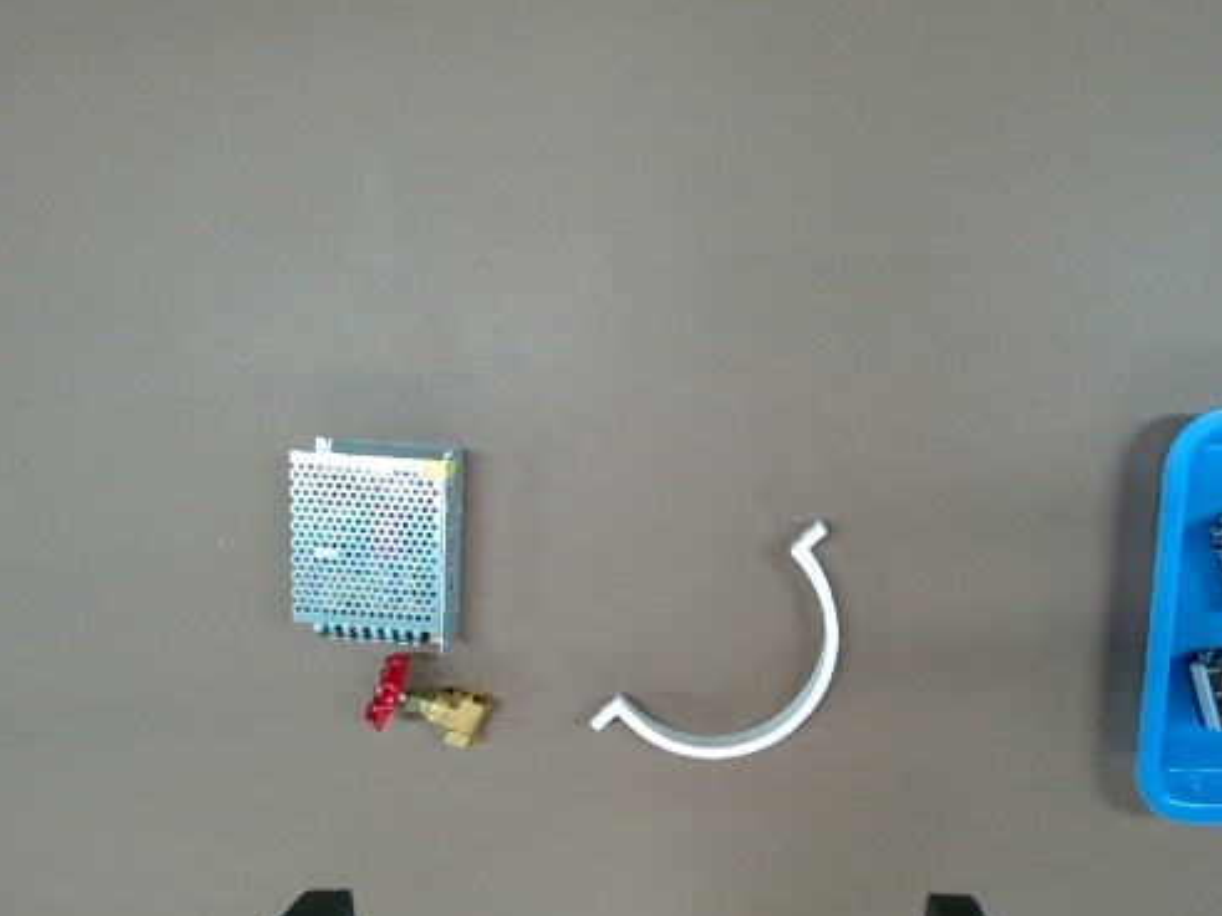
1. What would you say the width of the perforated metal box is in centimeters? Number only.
10.5
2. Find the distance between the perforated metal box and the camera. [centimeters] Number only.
59.9
